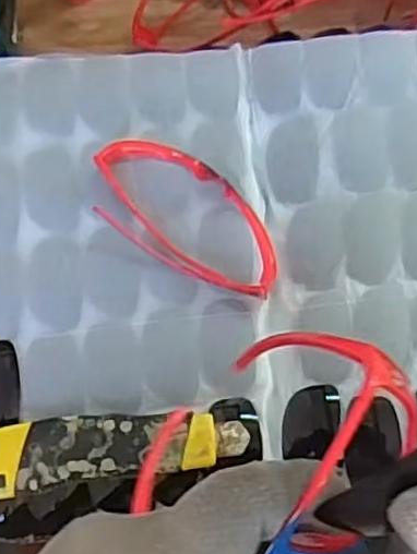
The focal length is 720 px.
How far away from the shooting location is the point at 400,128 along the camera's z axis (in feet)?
1.498

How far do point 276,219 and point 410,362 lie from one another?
12.1 cm

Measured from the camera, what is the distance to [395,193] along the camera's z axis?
0.447 meters

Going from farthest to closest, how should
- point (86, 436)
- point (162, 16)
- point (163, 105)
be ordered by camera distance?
point (162, 16)
point (163, 105)
point (86, 436)

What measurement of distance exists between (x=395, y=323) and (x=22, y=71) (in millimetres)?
282

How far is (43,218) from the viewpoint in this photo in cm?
45.3

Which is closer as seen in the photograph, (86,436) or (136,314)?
(86,436)

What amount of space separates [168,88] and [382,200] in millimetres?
153

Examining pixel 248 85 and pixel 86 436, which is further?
pixel 248 85

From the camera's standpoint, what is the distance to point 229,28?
557mm

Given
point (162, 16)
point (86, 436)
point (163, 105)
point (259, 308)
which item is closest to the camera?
point (86, 436)

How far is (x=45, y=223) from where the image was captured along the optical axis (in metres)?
0.452

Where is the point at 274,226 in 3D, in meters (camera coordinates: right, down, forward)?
(0.041, -0.031, 0.454)

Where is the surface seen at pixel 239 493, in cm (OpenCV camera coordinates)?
(0.8, 5.9, 19.2)

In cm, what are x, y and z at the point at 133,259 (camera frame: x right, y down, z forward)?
(-4.4, -1.0, 43.9)

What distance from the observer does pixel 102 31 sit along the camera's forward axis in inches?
23.99

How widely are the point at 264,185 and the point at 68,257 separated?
0.130 m

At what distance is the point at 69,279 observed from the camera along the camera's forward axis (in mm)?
440

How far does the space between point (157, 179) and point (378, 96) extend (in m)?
0.147

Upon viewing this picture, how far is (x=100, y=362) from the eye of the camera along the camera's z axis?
42.6 centimetres

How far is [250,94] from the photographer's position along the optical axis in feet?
1.562

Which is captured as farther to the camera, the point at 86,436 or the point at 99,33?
the point at 99,33
